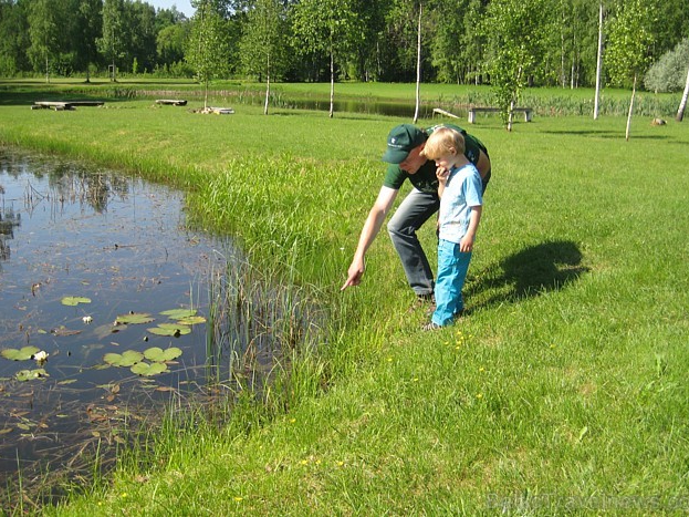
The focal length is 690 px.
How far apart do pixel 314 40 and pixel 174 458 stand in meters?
30.2

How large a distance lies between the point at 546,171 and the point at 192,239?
7262 mm

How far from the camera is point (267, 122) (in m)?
26.2

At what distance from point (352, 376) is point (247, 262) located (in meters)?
3.35

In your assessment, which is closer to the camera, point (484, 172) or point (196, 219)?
point (484, 172)

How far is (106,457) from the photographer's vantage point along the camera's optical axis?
4.92 metres

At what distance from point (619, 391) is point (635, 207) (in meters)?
6.17

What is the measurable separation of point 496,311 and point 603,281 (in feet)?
4.03

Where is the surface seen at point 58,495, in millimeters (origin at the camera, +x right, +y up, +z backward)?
(-1850, -1529, -4468)

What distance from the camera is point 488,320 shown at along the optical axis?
615 centimetres

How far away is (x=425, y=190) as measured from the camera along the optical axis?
6.74 meters

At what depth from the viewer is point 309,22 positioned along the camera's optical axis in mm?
32288

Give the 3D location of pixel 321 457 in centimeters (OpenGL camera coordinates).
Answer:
(-14, -122, -423)

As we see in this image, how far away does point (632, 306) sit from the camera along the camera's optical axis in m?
6.11

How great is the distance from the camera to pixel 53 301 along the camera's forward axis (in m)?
8.10

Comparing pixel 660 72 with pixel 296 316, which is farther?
pixel 660 72

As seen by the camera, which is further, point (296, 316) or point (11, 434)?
point (296, 316)

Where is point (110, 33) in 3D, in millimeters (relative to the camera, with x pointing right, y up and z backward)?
(-27098, 25951, -79923)

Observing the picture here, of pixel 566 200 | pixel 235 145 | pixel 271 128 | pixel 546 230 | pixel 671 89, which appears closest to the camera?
pixel 546 230

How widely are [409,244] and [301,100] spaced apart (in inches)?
1798

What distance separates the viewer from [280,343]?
7.05m

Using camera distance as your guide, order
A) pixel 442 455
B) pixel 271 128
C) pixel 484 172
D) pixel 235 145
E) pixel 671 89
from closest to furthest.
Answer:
pixel 442 455 < pixel 484 172 < pixel 235 145 < pixel 271 128 < pixel 671 89

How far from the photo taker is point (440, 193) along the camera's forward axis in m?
6.26
